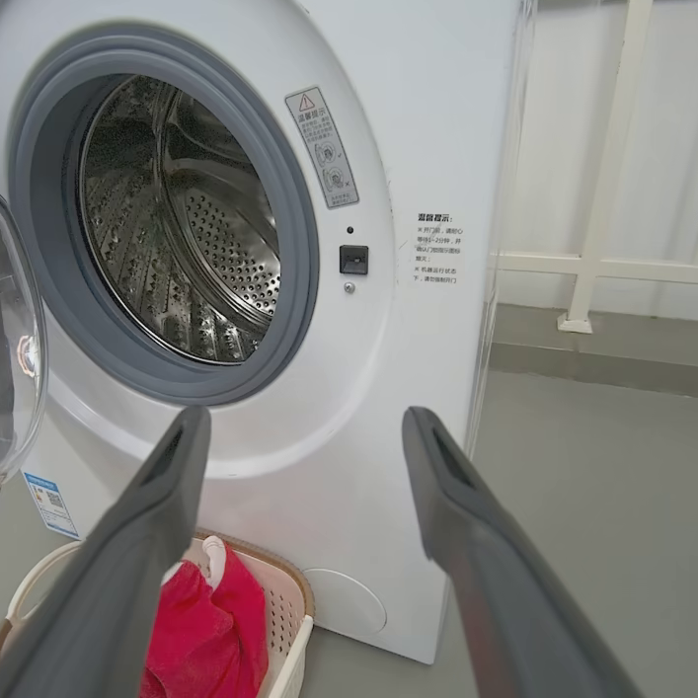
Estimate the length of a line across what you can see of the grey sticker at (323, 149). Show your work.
Real size ≈ 8.1 cm
Endpoints: (301, 91), (346, 205)
Size in the image = sqrt((346 - 301)^2 + (205 - 91)^2) = 123 px
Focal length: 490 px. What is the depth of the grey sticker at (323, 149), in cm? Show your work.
Distance from the camera = focal length * real size / size in the image = 490 * 8.1 / 123 = 32.3 cm
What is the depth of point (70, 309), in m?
0.53
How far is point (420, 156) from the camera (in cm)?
30.1
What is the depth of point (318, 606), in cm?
54.8
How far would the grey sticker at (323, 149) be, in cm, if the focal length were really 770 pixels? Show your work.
Distance from the camera = focal length * real size / size in the image = 770 * 8.1 / 123 = 50.7 cm
